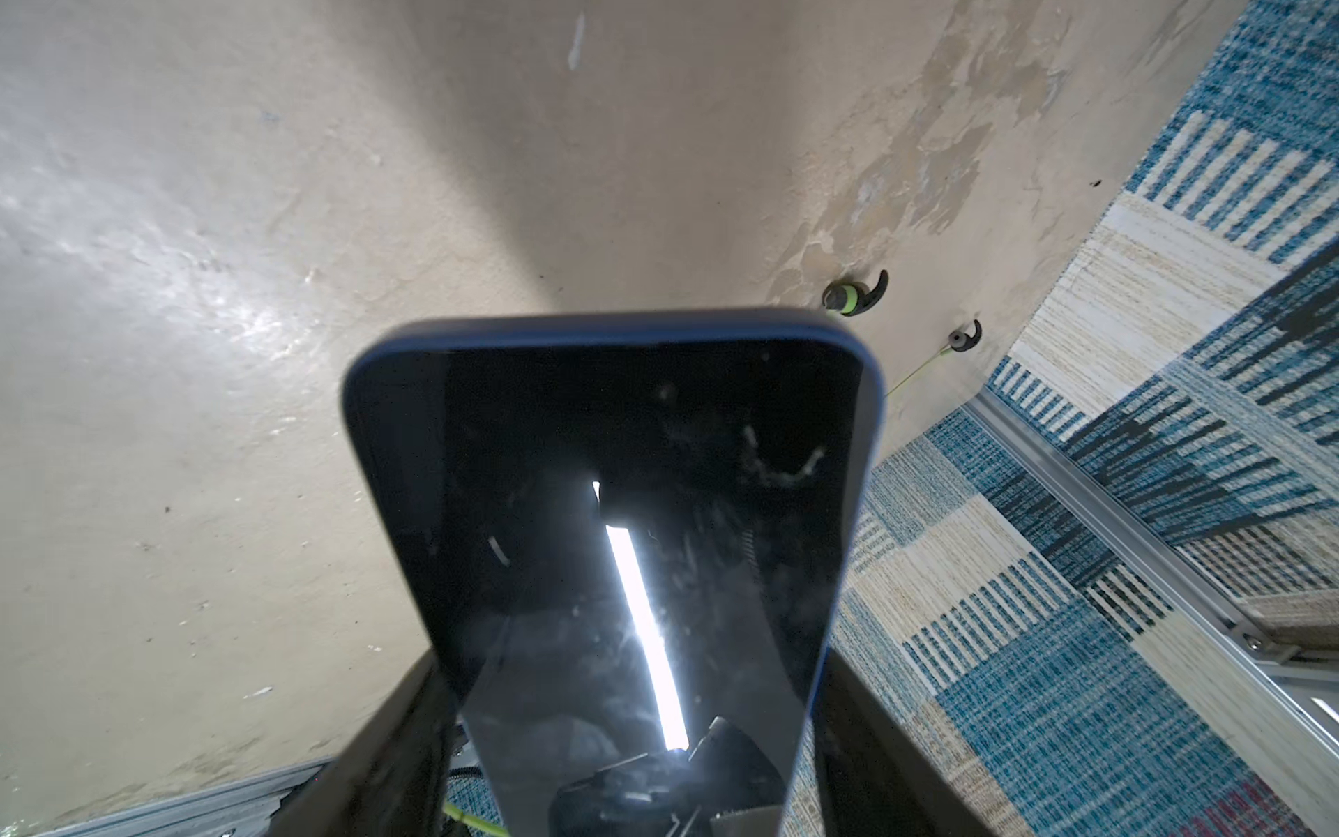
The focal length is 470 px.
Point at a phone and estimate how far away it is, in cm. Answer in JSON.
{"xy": [621, 626], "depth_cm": 8.3}
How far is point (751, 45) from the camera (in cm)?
12.1
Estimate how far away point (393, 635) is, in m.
0.256
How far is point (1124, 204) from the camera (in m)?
0.372
